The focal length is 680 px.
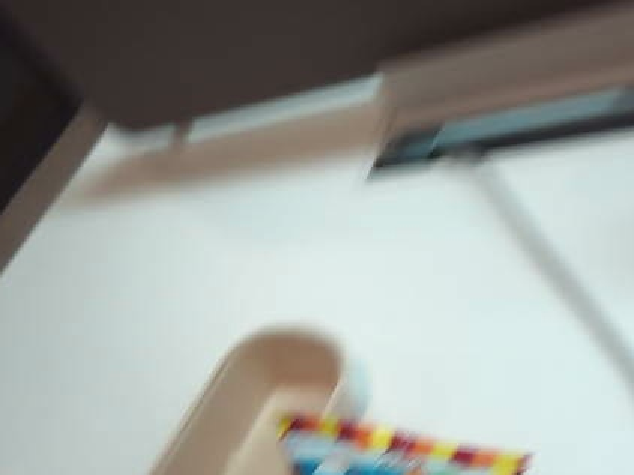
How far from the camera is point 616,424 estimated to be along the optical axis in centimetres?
37.5

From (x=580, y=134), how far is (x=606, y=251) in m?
0.139

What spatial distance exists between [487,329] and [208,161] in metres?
0.489

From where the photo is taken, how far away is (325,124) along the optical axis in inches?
30.85

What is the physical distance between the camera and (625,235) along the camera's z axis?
0.469m

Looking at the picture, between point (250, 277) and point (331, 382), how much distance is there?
19.1 centimetres

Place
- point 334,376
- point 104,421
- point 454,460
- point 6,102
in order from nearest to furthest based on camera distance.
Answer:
point 454,460, point 334,376, point 104,421, point 6,102

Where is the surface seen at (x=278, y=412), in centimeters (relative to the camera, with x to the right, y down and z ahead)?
(-2.8, 12.9, 49.7)

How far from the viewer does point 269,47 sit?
0.741 meters

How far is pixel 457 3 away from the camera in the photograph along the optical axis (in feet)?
2.085

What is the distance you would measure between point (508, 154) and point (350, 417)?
27.6cm

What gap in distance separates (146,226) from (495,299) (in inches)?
18.49

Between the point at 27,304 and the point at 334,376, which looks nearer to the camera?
the point at 334,376

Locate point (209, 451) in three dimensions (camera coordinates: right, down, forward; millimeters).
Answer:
(-75, 150, 472)

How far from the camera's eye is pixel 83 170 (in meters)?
1.032

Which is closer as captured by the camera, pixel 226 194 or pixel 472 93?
pixel 472 93

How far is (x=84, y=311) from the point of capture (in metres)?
0.741

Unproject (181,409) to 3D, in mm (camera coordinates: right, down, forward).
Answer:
(-112, 142, 557)

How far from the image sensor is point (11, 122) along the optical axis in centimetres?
324.3

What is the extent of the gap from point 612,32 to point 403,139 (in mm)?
206

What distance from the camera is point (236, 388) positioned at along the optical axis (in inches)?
19.37

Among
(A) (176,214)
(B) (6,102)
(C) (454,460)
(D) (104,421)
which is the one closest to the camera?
(C) (454,460)

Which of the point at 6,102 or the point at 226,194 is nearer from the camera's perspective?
the point at 226,194
